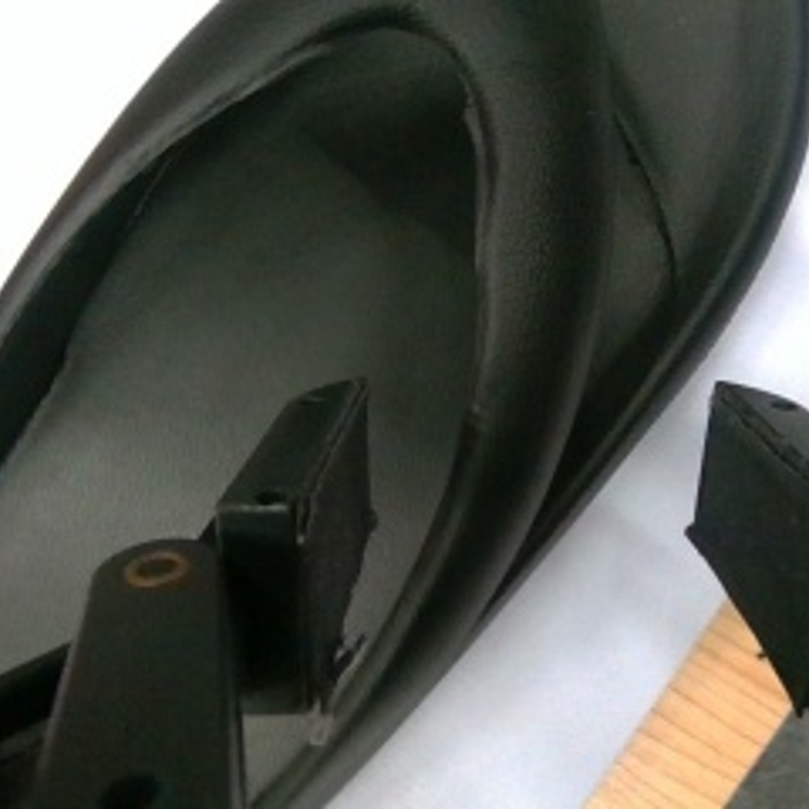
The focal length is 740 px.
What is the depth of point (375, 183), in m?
0.131
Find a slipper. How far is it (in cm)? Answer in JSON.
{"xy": [433, 197], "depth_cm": 13.2}
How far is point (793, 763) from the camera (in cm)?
86.1
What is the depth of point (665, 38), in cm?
15.0
